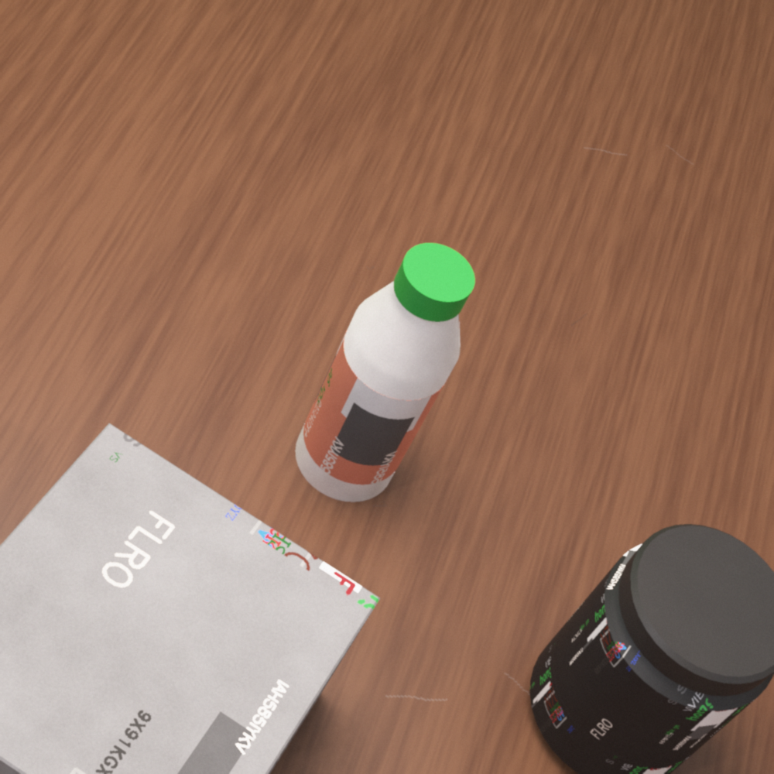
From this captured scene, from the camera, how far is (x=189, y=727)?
1.716 ft

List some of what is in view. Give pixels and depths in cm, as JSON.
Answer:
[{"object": "jar", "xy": [658, 654], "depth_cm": 58.0}]

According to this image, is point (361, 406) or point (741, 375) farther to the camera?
point (741, 375)

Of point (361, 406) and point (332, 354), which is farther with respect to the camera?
point (332, 354)

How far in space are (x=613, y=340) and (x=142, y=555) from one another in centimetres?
34.1

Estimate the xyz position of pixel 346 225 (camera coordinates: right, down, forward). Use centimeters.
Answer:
(-2.1, -8.4, 80.2)

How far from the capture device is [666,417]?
2.595 ft

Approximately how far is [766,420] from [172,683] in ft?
1.317

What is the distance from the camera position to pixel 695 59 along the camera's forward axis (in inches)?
38.59

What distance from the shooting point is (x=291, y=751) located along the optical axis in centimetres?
62.2

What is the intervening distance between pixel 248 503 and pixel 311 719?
10.4 cm

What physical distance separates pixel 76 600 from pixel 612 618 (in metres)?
0.206

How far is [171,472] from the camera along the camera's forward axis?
58.0 cm

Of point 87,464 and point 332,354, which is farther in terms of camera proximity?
point 332,354

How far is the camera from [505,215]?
84.3 centimetres

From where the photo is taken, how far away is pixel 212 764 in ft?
1.698

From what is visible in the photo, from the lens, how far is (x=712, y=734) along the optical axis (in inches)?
24.30

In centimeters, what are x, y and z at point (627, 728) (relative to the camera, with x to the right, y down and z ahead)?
(9.6, 13.6, 61.1)
